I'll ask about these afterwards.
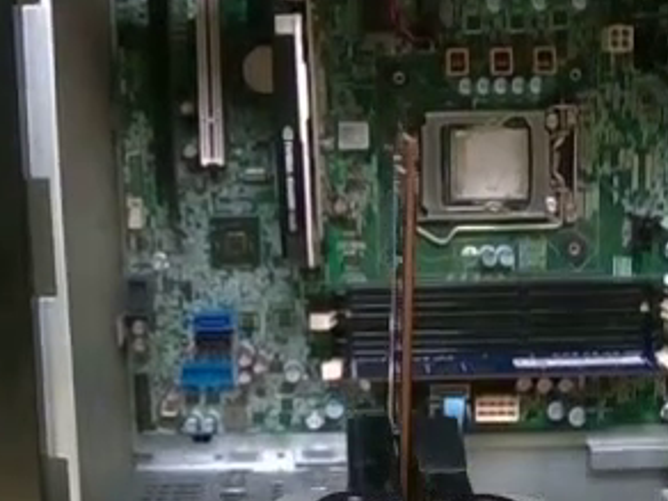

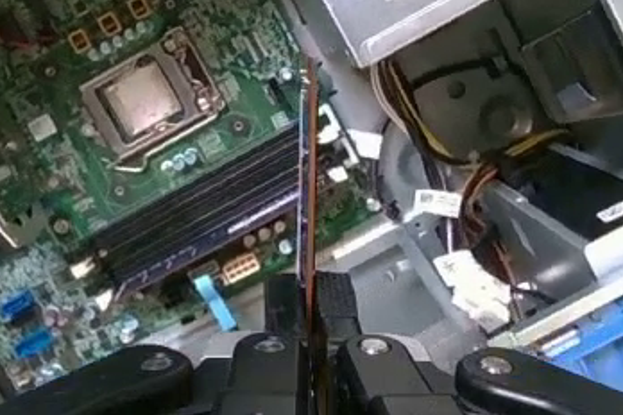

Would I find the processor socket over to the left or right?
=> left
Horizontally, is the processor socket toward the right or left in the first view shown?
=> right
